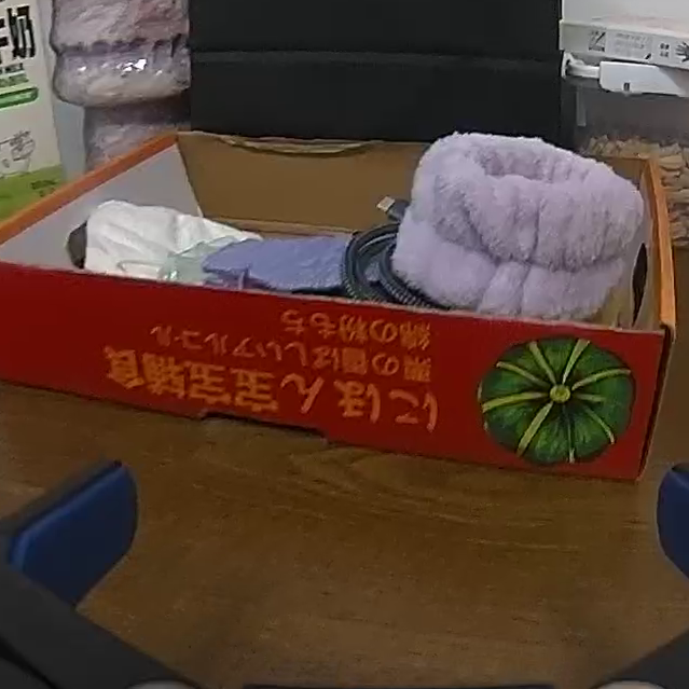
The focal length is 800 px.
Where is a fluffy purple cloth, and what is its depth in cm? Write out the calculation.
Position in the image: (533, 229)
Opposite edges: (411, 198), (629, 263)
Size in pixels = √((629 − 411)² + (263 − 198)²) = 227 px
Real size ≈ 8.6 cm
Depth = focal length × real size / size in pixels = 800 × 8.6 / 227 = 30.3 cm
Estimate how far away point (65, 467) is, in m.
0.31
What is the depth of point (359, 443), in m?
0.33
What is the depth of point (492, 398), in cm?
29.9
